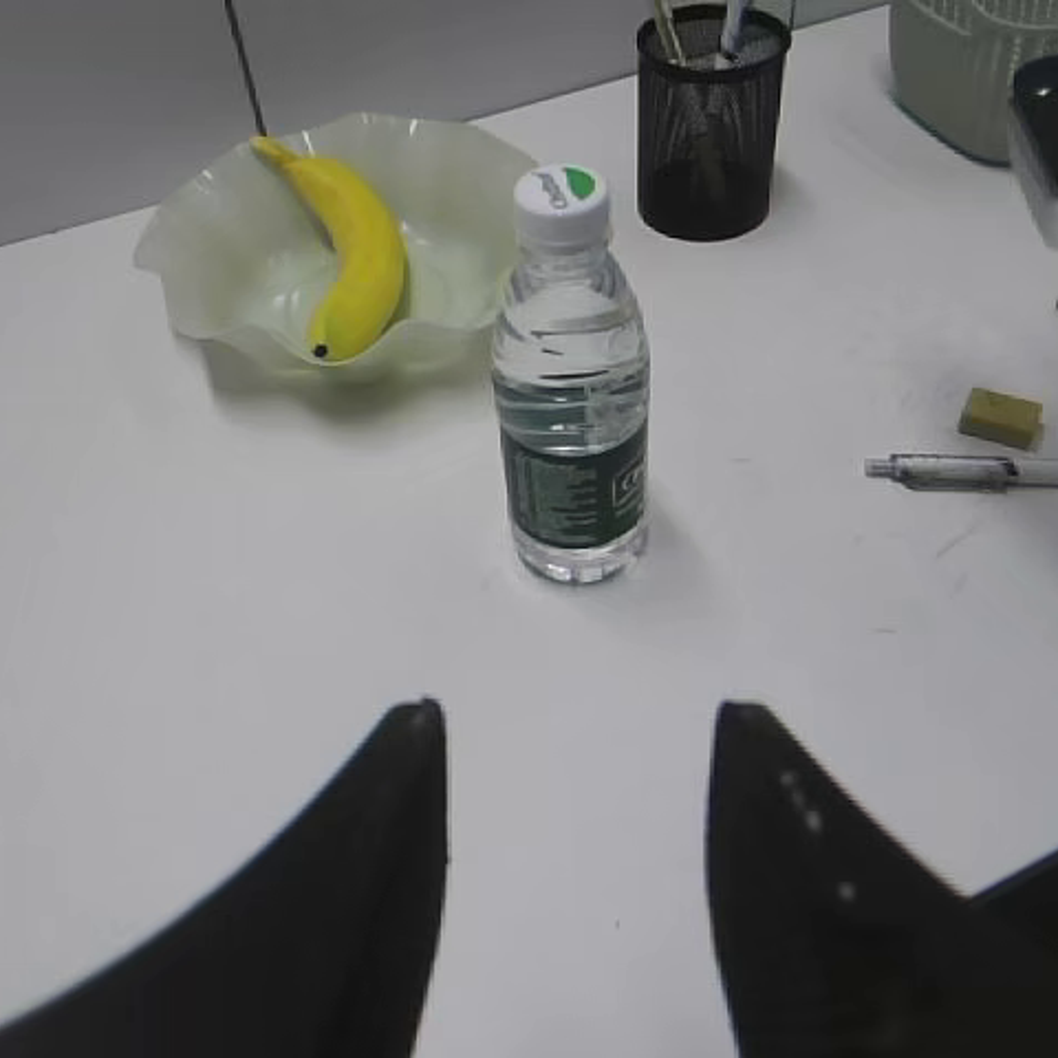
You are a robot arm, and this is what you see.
the bottle measured width = 2.1 inches
the pen holder z-depth = 22.3 inches
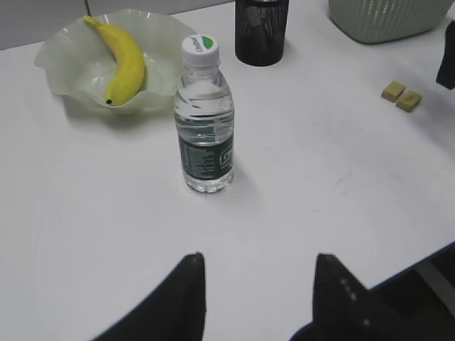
the yellow eraser at (396, 88) z-depth = 22.1 inches
